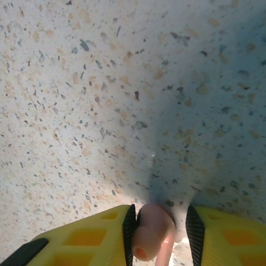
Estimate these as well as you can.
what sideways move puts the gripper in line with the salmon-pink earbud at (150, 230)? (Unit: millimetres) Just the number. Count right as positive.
-5

